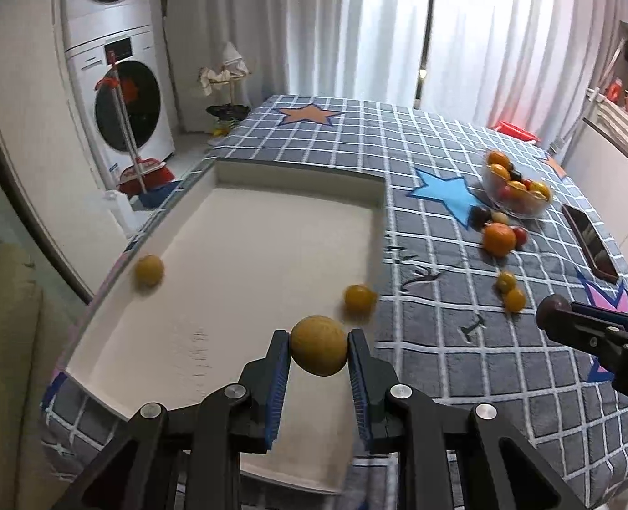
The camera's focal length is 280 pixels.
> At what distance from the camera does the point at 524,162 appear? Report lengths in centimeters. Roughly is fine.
Roughly 46 centimeters from the viewpoint.
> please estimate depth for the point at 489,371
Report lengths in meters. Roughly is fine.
Close to 0.18 meters.
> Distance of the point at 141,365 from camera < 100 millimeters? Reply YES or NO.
NO
